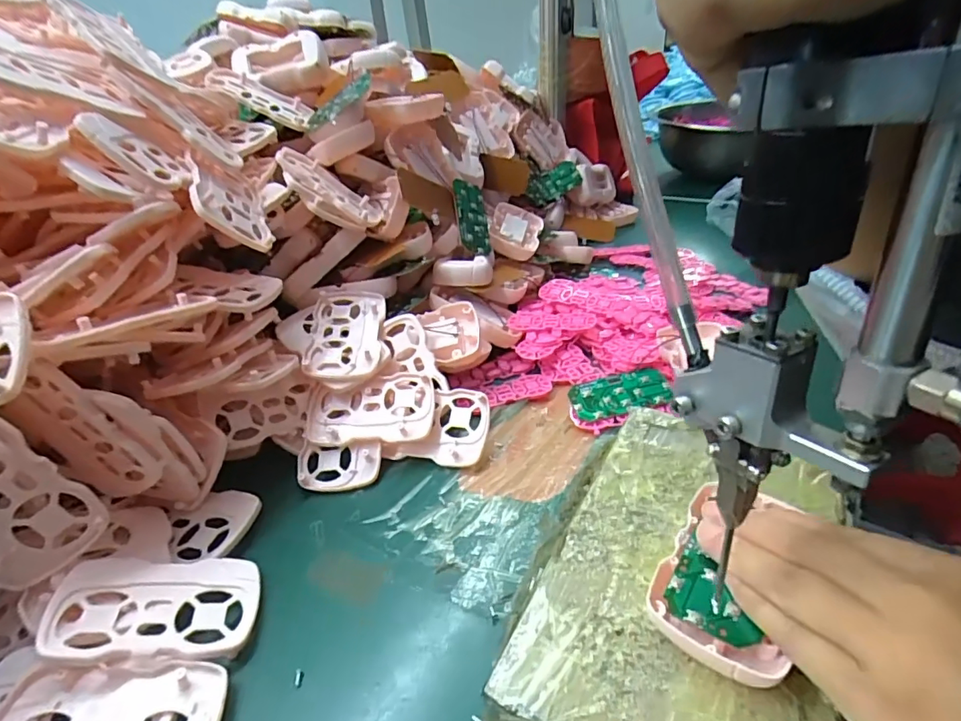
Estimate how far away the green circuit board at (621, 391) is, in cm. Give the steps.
Opposite edges: (572, 406), (669, 383)
Physical size ≈ 7.5 cm
Size in pixels = √((669 - 572)² + (406 - 383)²) = 100 px
Focal length ≈ 510 px
Distance = focal length · physical size / size in pixels = 510 · 7.5 / 100 = 38.2 cm
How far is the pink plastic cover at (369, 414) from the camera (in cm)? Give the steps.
Opposite edges: (306, 414), (435, 405)
Physical size ≈ 9.2 cm
Size in pixels = √((435 - 306)² + (414 - 405)²) = 129 px
Distance = focal length · physical size / size in pixels = 510 · 9.2 / 129 = 36.4 cm
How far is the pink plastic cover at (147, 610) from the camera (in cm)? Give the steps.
Opposite edges: (43, 611), (259, 609)
Physical size ≈ 10.6 cm
Size in pixels = √((259 - 43)² + (611 - 609)²) = 216 px
Distance = focal length · physical size / size in pixels = 510 · 10.6 / 216 = 25.0 cm
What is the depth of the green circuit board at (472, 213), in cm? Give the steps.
Opposite edges: (466, 181), (477, 255)
Physical size ≈ 7.1 cm
Size in pixels = √((477 - 466)² + (255 - 181)²) = 75 px
Distance = focal length · physical size / size in pixels = 510 · 7.1 / 75 = 48.3 cm
